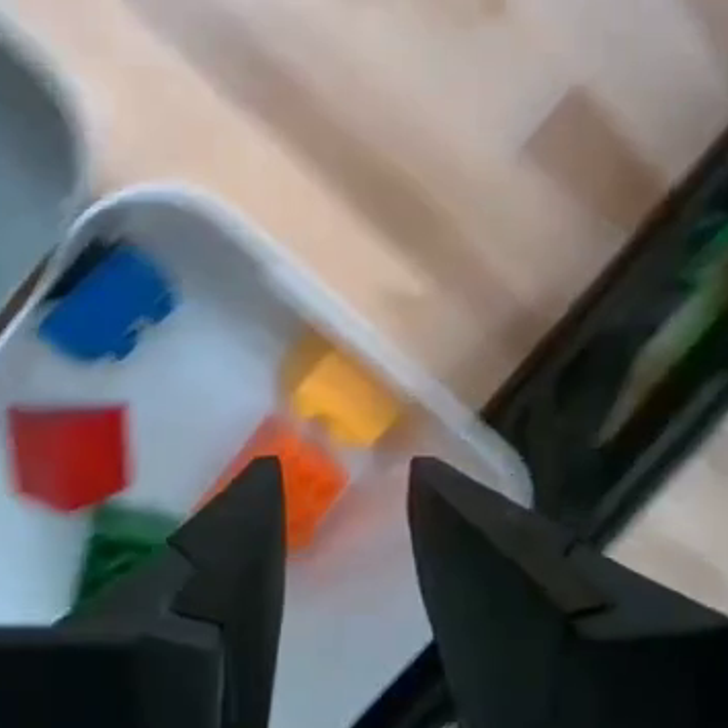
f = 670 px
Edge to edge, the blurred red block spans 3.9 cm.
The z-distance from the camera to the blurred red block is 21.9 cm.
